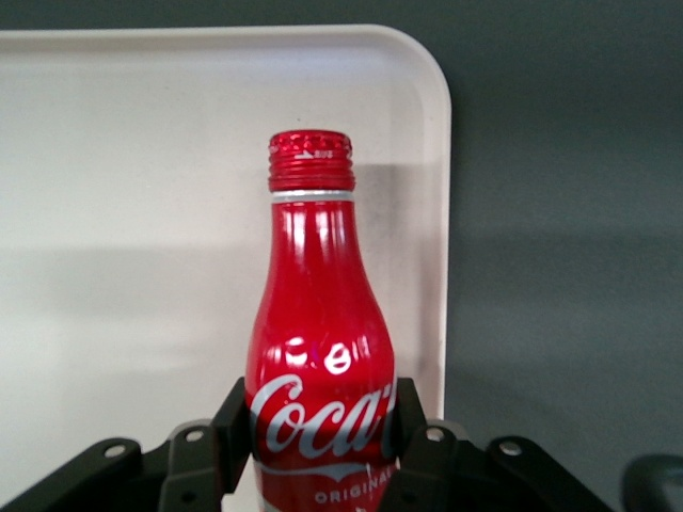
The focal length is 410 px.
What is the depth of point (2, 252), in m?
0.192
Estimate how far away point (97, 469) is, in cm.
9.3
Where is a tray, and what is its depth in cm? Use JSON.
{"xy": [136, 132], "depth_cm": 18.4}
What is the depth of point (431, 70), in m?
0.170
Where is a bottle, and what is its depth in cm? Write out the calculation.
Location: (321, 376)
Endpoints: (255, 321), (383, 321)
Size in the image = 383 − 255 = 128 px
Actual size ≈ 4.0 cm
Depth = focal length × actual size ÷ size in the image = 410 × 4.0 ÷ 128 = 12.8 cm
